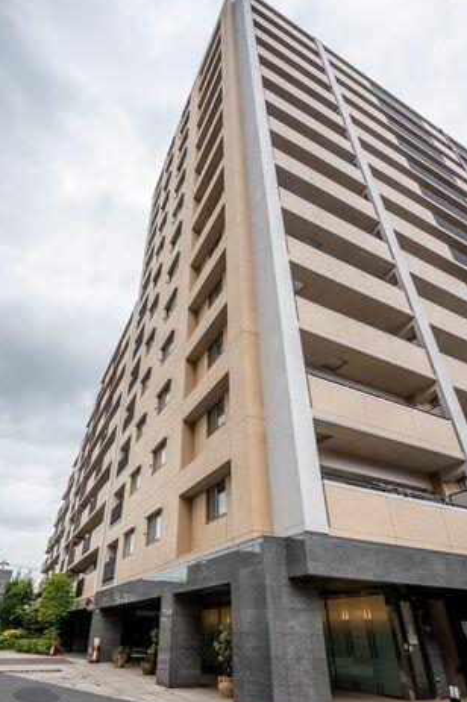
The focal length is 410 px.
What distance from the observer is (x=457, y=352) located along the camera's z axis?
1967cm

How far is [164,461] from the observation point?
1735 centimetres

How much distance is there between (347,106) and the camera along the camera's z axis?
93.8 feet

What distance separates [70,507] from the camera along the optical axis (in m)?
42.3

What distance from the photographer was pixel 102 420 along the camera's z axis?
1358 inches

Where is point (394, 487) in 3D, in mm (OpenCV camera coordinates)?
(5344, 4633, 13735)

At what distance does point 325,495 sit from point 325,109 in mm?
22941

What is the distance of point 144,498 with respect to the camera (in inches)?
727

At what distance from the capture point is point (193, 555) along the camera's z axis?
12.7m

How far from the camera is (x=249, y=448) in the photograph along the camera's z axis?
11.4 metres

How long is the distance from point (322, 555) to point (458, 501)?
7.88 m

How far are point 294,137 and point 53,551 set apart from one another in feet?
170

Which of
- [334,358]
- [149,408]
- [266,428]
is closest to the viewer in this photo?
[266,428]

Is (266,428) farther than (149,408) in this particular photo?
No

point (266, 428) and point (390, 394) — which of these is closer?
point (266, 428)

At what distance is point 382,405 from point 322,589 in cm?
623

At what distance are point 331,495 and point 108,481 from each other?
20.6 m

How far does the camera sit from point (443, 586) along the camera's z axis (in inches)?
416

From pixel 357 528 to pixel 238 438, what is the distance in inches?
156

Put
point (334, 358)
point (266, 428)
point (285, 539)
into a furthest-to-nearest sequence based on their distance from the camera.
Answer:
1. point (334, 358)
2. point (266, 428)
3. point (285, 539)

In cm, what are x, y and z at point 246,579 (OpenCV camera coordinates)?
(32, 576, 968)

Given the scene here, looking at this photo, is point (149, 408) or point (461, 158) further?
point (461, 158)

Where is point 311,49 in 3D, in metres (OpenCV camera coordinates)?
(5.09, -20.20, 31.55)
